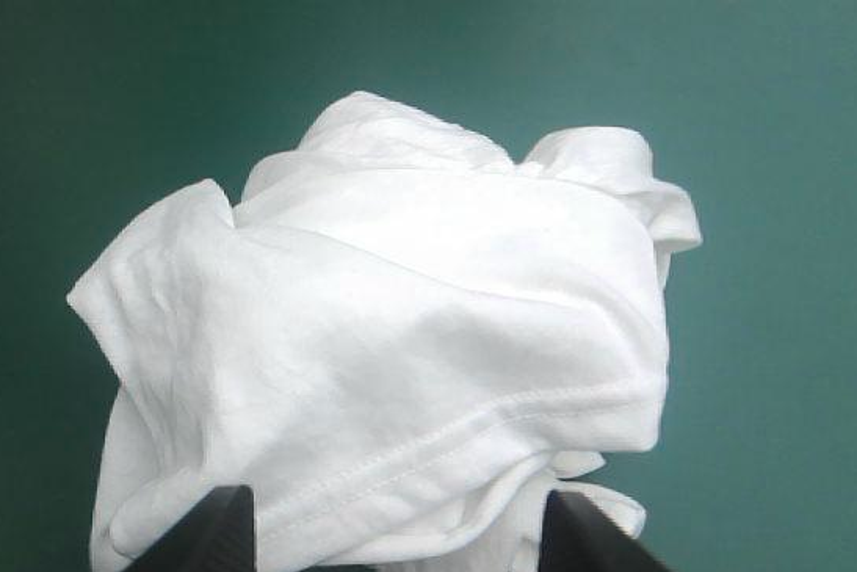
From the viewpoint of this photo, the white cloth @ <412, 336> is 19.6 cm away.
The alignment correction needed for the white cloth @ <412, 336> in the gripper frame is 0.5 cm to the right and 0.5 cm up.
